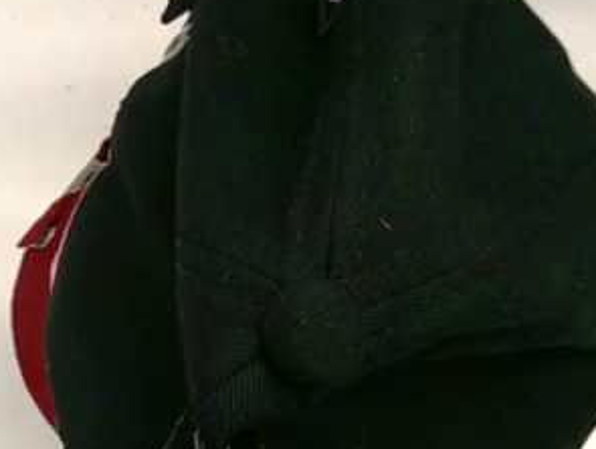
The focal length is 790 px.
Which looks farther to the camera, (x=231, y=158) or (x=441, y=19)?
(x=441, y=19)

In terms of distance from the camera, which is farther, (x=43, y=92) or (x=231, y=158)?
(x=43, y=92)

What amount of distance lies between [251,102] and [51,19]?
0.54 m

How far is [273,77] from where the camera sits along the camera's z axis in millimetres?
165

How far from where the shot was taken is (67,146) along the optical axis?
1.932ft

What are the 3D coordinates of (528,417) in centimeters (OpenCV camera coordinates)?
(4.9, 4.1, 16.9)

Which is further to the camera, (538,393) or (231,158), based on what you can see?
(538,393)

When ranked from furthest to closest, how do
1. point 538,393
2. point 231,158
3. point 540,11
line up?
point 540,11
point 538,393
point 231,158

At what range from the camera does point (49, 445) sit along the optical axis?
1.626 ft

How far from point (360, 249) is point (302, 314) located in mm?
18

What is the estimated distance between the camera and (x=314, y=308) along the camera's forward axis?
128 mm

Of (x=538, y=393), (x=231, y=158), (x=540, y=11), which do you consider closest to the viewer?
(x=231, y=158)

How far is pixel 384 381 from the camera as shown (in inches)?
6.02

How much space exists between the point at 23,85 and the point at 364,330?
555mm

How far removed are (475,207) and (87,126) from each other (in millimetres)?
481

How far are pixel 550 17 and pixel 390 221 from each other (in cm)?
47.8

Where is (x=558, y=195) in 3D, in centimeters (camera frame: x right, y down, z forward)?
(5.3, -0.6, 17.1)

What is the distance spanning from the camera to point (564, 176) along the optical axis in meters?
0.17

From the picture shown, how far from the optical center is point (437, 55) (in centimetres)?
16.7

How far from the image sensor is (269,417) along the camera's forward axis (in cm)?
12.6

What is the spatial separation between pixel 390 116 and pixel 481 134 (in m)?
0.03

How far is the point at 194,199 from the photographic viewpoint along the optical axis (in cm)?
14.0

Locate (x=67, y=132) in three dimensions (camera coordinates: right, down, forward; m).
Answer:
(-0.176, -0.070, 0.595)
